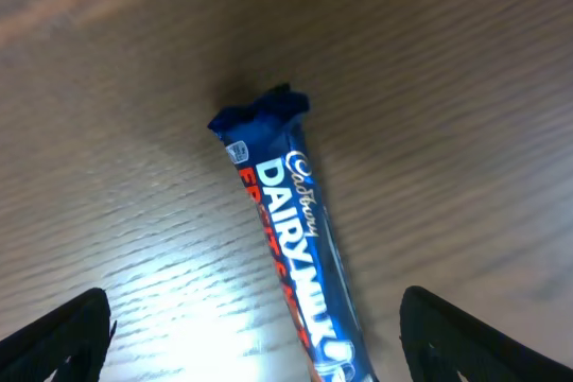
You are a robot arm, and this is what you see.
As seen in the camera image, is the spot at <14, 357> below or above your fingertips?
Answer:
In the camera image, the spot at <14, 357> is below the fingertips.
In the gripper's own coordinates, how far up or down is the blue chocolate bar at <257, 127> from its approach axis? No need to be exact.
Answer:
Shift 0.04 meters up.
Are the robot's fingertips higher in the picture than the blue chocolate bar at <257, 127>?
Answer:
No.
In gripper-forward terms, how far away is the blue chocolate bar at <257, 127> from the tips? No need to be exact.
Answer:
The blue chocolate bar at <257, 127>: 0.05 meters.
